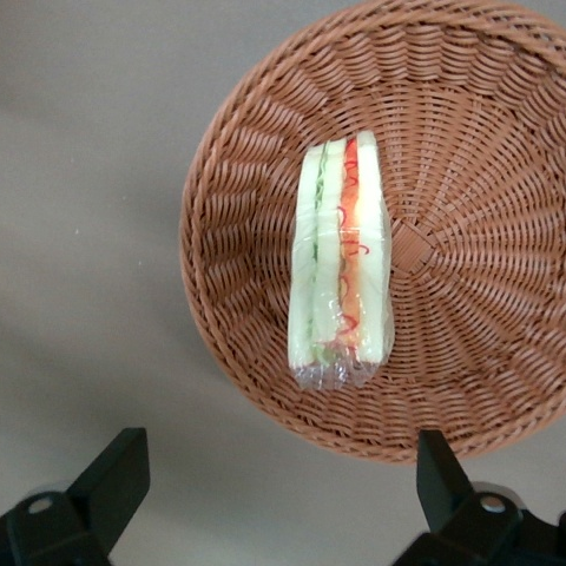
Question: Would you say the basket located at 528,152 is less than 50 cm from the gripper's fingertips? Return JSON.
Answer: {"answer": true}

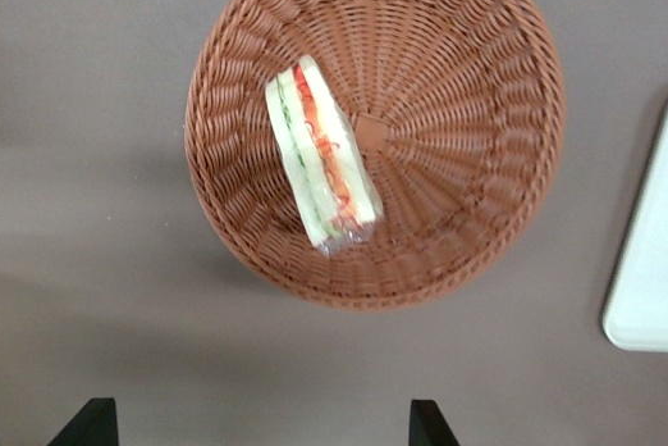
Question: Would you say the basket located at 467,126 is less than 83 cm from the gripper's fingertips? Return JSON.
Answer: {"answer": true}

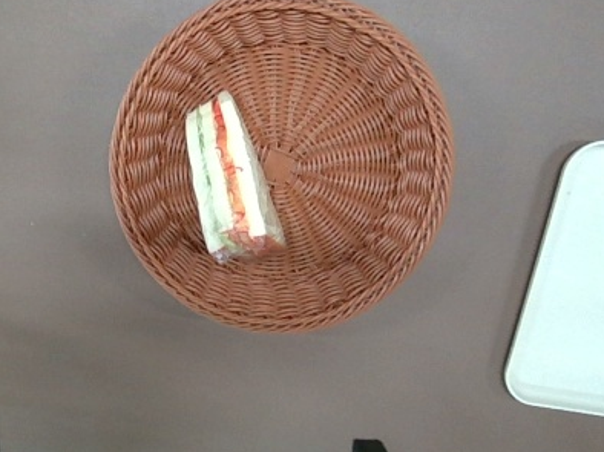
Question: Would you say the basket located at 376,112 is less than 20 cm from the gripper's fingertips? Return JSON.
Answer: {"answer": false}

